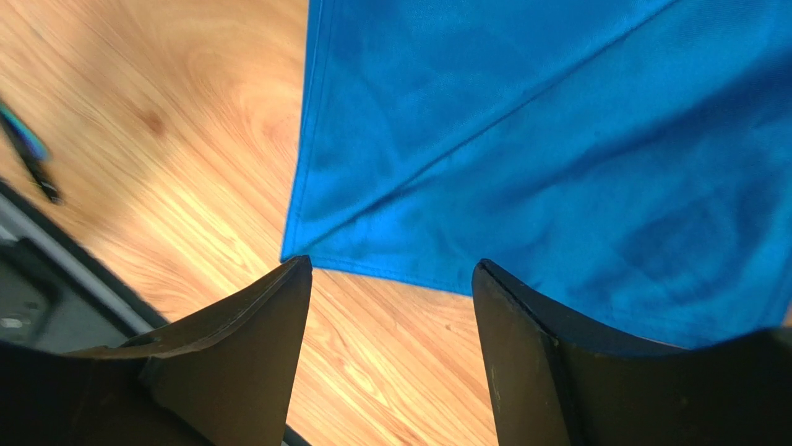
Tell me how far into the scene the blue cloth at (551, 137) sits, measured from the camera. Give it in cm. 19.1
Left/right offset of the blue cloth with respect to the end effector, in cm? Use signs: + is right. 7.8
